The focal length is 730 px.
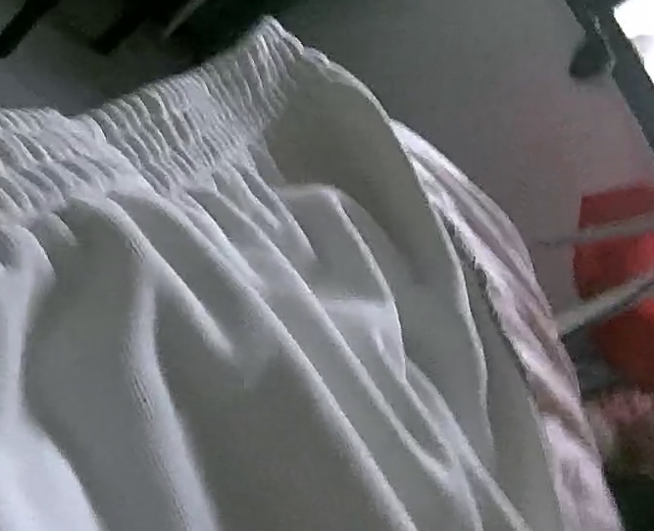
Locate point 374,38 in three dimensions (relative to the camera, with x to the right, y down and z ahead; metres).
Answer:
(0.133, -0.562, 1.756)

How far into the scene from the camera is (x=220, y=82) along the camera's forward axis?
1.069ft

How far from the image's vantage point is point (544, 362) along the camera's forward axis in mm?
610

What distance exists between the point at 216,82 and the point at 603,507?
0.56 meters

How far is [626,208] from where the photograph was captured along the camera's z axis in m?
1.35

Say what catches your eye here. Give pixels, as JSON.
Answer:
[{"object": "white garment", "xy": [155, 330]}]

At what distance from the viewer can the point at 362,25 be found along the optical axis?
1760 mm

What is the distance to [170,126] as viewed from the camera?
10.82 inches

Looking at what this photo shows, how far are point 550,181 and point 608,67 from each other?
316 millimetres

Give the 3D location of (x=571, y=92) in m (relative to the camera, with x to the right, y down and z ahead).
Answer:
(0.586, -0.420, 1.637)

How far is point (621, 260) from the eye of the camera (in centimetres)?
131.2

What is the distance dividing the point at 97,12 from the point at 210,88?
4.621 feet

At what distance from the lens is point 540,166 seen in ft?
5.50

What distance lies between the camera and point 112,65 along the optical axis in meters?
1.50
